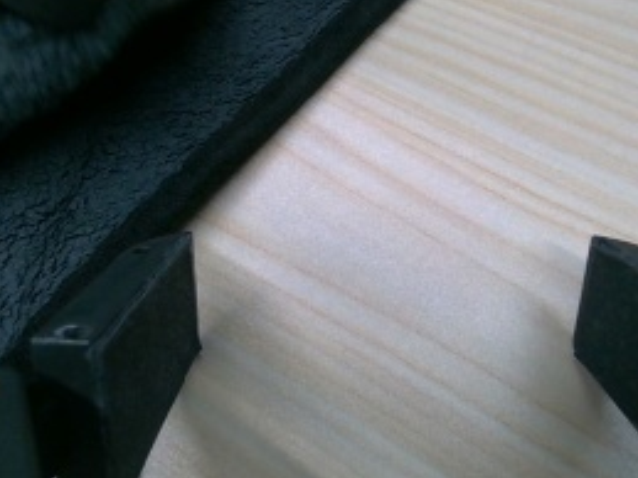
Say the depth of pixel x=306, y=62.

roughly 135 millimetres

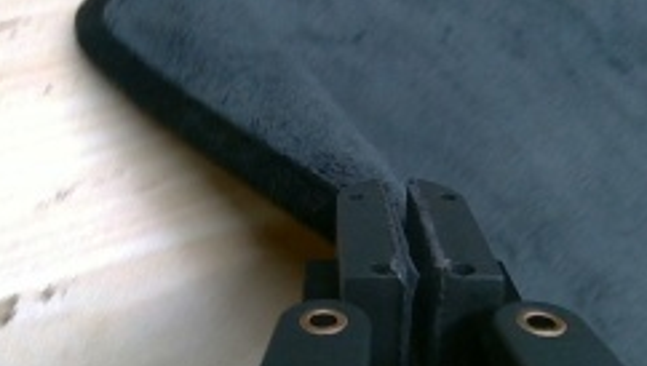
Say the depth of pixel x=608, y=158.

roughly 195 millimetres

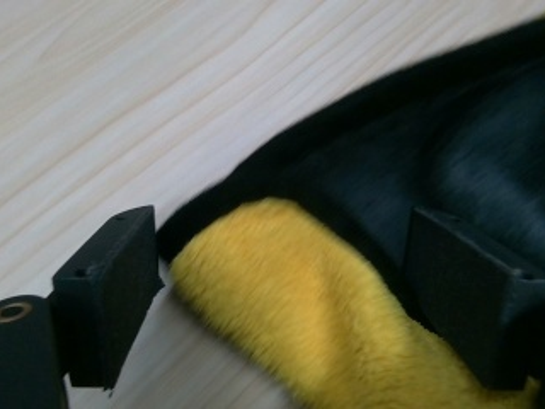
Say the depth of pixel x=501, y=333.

roughly 64 millimetres

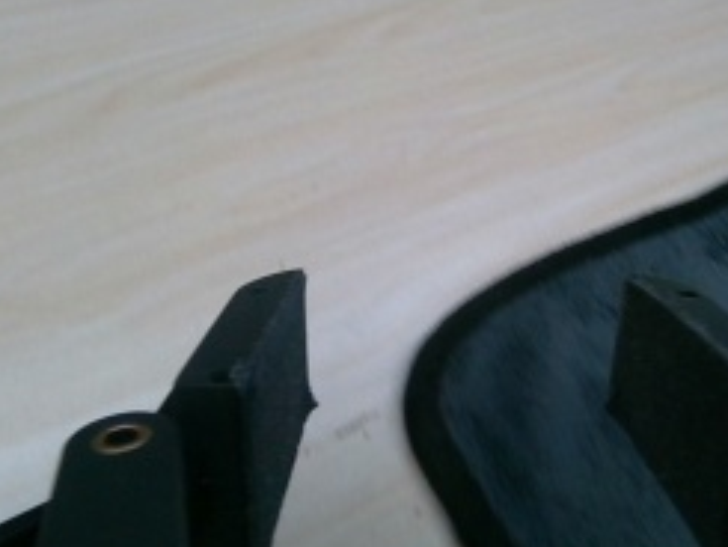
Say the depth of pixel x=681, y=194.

roughly 223 millimetres

